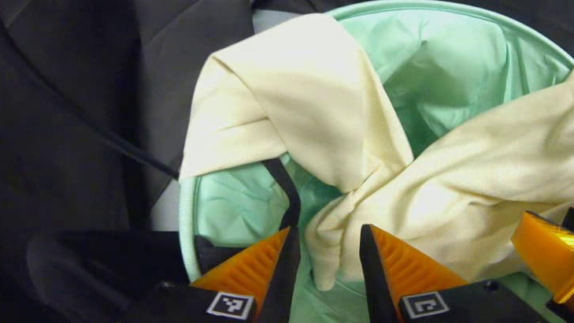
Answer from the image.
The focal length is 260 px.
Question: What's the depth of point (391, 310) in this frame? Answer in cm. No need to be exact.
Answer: 7 centimeters.

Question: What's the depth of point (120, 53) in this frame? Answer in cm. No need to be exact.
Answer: 44 centimeters.

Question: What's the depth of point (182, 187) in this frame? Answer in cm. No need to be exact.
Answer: 14 centimeters.

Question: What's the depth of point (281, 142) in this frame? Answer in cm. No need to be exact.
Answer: 17 centimeters.

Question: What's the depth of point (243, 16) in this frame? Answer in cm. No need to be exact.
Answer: 62 centimeters.

